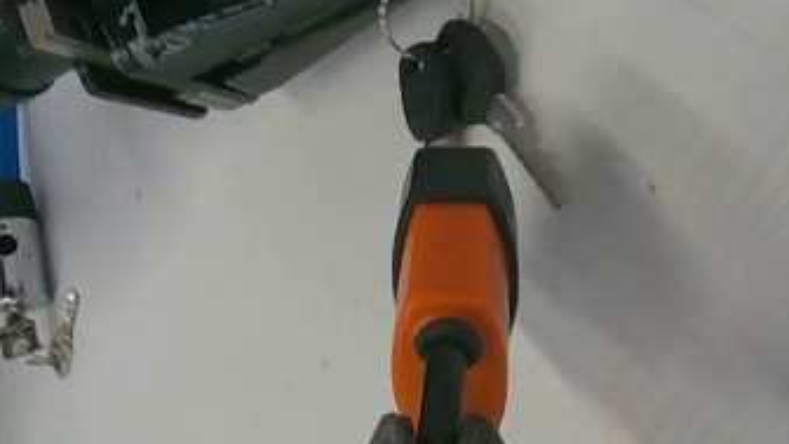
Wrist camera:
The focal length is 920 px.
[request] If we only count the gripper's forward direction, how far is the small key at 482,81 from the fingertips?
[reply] about 9.5 cm
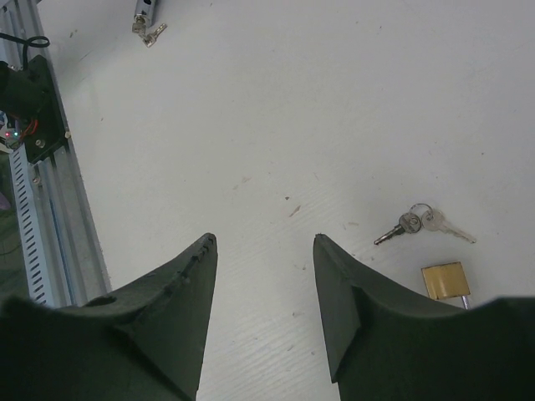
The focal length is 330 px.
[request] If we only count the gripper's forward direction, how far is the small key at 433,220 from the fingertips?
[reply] about 8.4 cm
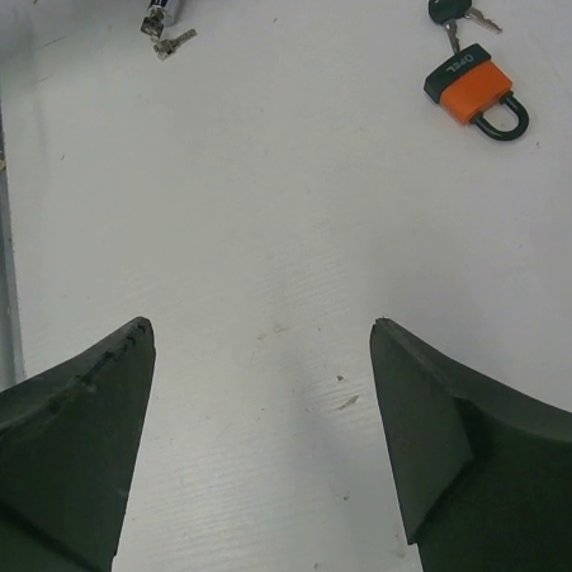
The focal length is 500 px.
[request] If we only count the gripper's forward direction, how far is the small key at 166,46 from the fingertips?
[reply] about 35.3 cm
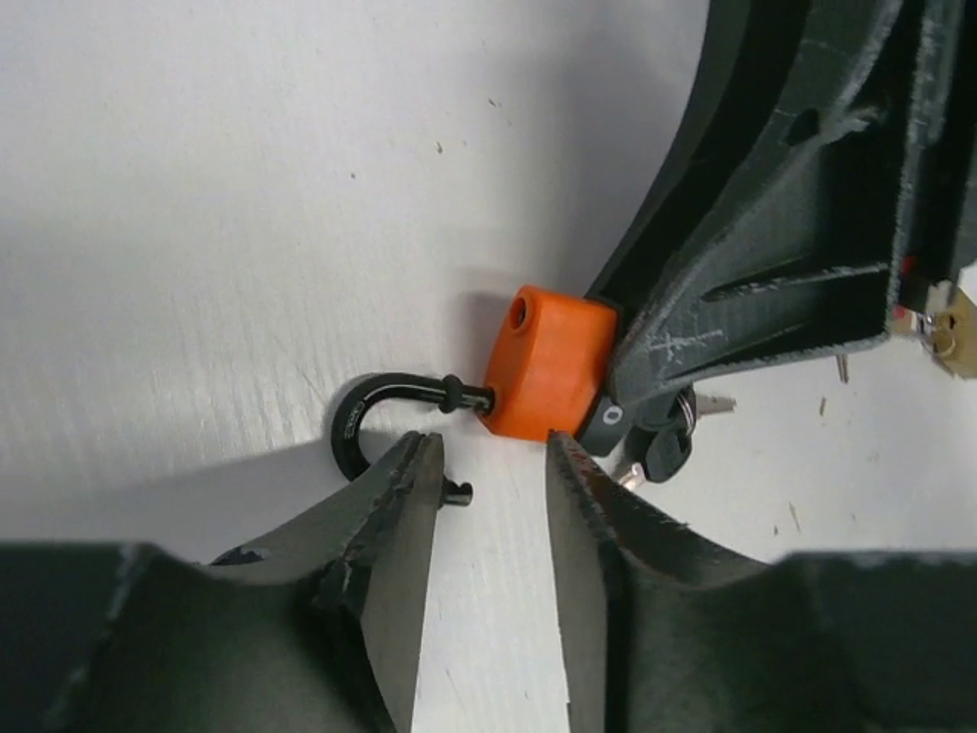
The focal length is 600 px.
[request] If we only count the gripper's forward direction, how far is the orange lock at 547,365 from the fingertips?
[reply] about 2.1 cm
